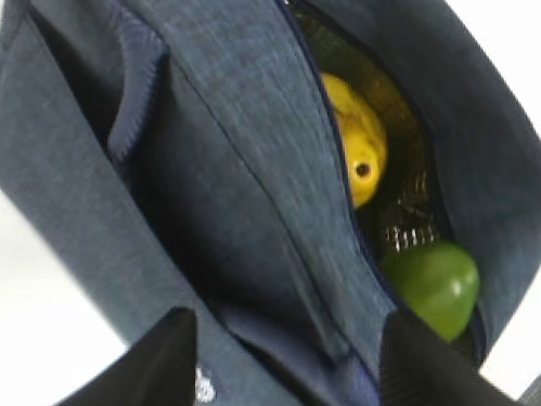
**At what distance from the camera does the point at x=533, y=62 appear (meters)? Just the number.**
0.446

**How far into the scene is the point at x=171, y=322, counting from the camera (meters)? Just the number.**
0.106

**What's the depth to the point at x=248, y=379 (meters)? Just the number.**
0.208

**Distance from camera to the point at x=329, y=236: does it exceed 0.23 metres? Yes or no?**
no

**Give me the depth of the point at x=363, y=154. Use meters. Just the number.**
0.209

